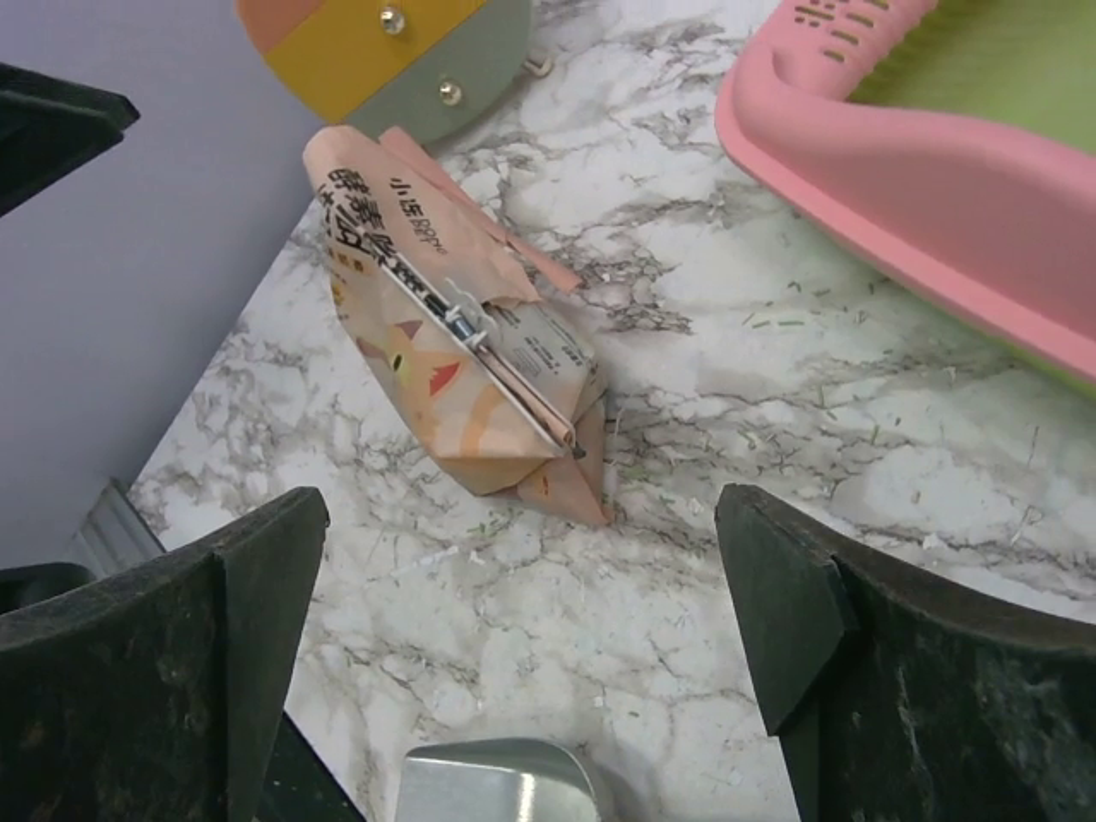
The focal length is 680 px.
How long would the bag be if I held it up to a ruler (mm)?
~296 mm.
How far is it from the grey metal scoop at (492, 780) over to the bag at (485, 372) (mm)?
~230 mm.
